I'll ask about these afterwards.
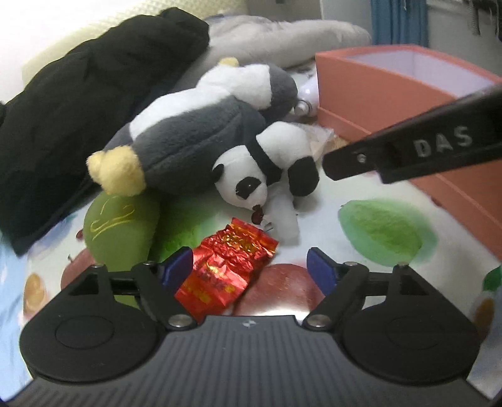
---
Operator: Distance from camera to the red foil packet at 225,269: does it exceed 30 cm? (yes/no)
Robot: No.
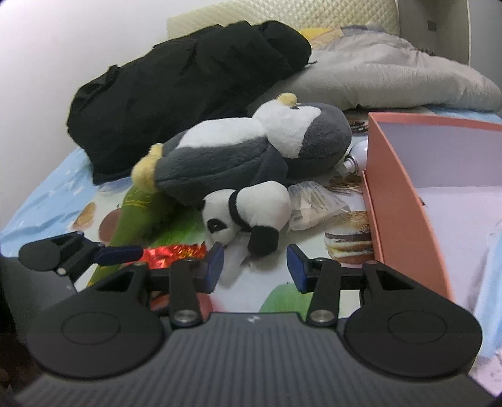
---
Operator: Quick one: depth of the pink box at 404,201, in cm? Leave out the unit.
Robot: 14.9
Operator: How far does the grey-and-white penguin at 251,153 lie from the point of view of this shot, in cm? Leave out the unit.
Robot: 28.8
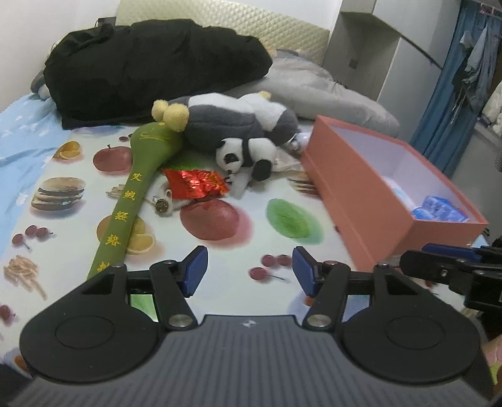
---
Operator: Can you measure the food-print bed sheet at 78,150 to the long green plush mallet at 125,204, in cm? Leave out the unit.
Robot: 23.3
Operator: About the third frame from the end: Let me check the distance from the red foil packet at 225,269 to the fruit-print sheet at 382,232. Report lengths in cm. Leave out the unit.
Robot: 14.7
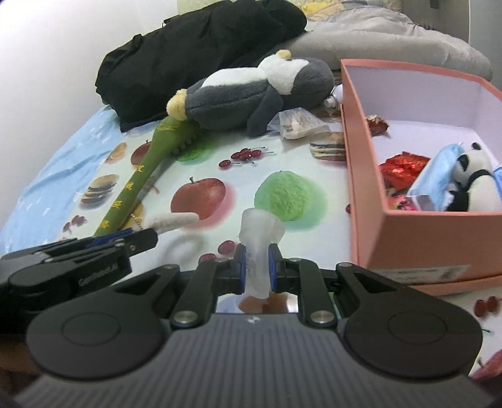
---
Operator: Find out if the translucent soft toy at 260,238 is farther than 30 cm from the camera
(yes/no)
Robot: No.
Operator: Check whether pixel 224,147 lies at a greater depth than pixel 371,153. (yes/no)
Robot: Yes.
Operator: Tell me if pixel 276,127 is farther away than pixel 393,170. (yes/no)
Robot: Yes.
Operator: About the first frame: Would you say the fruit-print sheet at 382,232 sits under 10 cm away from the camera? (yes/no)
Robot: No.
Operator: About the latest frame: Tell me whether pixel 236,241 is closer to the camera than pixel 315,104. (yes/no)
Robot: Yes.
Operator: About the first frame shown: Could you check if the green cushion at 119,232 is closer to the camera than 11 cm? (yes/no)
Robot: No.
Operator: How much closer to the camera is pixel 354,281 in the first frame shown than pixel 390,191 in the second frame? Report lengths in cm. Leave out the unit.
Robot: 10.3
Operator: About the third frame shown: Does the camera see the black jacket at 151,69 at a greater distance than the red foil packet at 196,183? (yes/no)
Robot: Yes.
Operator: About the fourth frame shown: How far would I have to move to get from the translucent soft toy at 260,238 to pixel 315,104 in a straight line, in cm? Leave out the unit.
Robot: 35.2
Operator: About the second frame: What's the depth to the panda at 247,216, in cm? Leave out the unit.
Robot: 24.1
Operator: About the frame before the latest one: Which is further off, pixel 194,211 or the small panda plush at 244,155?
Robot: small panda plush at 244,155
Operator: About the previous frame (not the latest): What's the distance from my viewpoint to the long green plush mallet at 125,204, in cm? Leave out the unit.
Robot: 25.9
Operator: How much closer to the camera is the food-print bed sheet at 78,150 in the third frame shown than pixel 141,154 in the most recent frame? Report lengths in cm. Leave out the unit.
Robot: 9.1
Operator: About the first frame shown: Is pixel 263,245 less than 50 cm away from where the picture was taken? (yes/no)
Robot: Yes.
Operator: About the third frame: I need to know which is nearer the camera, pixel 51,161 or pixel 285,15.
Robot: pixel 51,161
